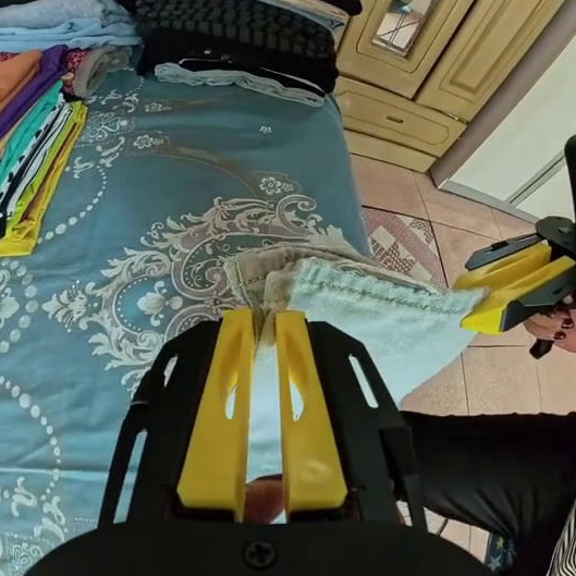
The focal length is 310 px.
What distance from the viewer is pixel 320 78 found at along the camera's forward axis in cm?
68.1

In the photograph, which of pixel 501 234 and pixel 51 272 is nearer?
pixel 51 272

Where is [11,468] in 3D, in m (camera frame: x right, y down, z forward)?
(-0.403, 0.252, 0.276)

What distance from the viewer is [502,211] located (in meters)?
2.025

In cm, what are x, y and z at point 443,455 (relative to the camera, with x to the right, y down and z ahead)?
(26.7, 26.9, 42.7)

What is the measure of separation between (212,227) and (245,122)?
0.310 metres

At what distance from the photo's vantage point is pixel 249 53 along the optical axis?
603mm

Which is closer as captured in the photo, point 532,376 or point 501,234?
point 532,376

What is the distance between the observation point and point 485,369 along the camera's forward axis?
1.361 m

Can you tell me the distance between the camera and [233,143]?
0.616 metres

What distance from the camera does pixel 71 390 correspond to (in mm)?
353

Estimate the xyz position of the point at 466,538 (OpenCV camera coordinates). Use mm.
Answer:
(882, 1126, 987)

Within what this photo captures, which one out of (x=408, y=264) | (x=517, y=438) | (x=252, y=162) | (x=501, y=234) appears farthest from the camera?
(x=501, y=234)

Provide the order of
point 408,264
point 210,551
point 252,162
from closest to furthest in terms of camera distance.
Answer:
point 210,551 < point 252,162 < point 408,264

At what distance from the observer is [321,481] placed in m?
0.062

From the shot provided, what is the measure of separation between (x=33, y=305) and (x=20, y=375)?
113 millimetres

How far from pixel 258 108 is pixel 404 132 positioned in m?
1.157

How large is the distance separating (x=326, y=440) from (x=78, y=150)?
2.344ft

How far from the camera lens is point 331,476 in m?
0.063

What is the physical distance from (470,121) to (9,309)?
6.783ft

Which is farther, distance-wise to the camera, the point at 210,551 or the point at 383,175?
the point at 383,175

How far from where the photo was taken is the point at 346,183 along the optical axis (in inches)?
25.52
